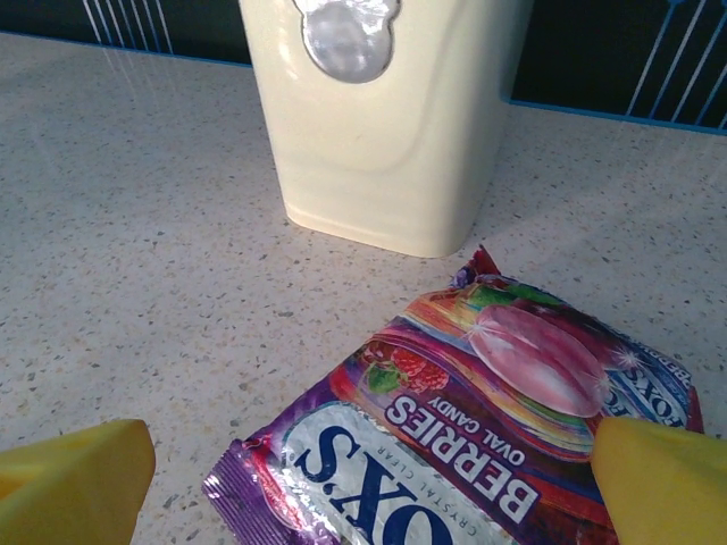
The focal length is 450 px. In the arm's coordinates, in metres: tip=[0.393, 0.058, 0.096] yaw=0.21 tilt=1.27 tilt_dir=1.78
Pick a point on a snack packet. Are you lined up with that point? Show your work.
Snack packet: at (476, 432)
Where the gripper would land, going straight down: (370, 530)
Error right in the image ≈ 0.034 m
Error up in the image ≈ 0.026 m
Image right, in the arm's axes = (cos(yaw), sin(yaw)) = (cos(0.21), sin(0.21)) = (0.978, 0.208)
Image up, in the arm's axes = (-sin(yaw), cos(yaw)) = (-0.208, 0.978)
Move = error right × image right + error up × image up = 0.034 × (0.978, 0.208) + 0.026 × (-0.208, 0.978) = (0.028, 0.033) m
Goal = tip + move = (0.393, 0.058) + (0.028, 0.033) = (0.421, 0.091) m
Distance to move = √(0.028² + 0.033²) = 0.043 m
Lined up (within 0.02 m)? 0.043 ≥ 0.02, so no
